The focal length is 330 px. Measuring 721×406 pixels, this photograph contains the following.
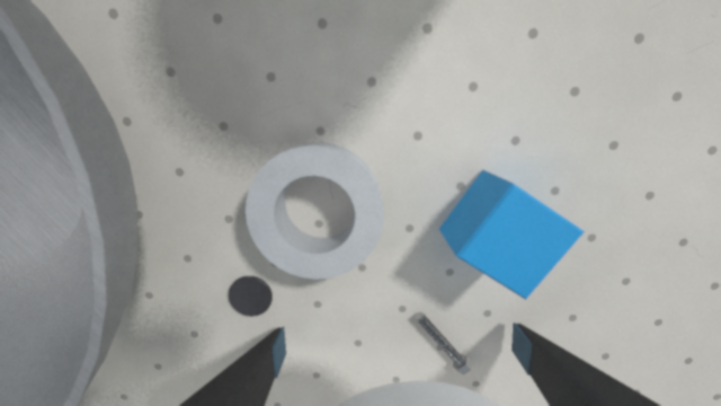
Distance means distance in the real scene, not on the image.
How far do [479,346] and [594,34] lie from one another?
5.72 inches

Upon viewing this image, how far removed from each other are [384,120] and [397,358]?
117mm

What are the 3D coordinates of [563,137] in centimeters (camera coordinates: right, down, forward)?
(8.5, -2.8, 13.8)

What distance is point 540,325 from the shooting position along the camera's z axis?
161 mm

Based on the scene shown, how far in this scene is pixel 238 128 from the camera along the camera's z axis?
0.459ft

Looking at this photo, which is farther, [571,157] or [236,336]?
[236,336]

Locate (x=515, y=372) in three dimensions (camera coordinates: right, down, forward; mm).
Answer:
(79, 86, 168)

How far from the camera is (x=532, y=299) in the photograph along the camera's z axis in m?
0.16

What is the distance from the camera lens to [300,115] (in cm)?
13.8

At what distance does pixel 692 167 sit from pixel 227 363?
0.23 metres

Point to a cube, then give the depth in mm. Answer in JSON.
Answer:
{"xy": [508, 234], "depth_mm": 116}

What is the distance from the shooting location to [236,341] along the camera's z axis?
16.6 cm

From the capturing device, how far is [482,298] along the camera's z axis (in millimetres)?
158

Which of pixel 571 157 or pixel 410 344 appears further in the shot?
pixel 410 344

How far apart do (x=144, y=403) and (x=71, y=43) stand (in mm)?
177

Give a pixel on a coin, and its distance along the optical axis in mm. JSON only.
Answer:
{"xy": [250, 296], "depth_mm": 157}

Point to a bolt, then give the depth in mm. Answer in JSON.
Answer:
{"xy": [445, 345], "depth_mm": 158}

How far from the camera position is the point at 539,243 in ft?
0.38

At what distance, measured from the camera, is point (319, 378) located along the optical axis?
0.17 metres
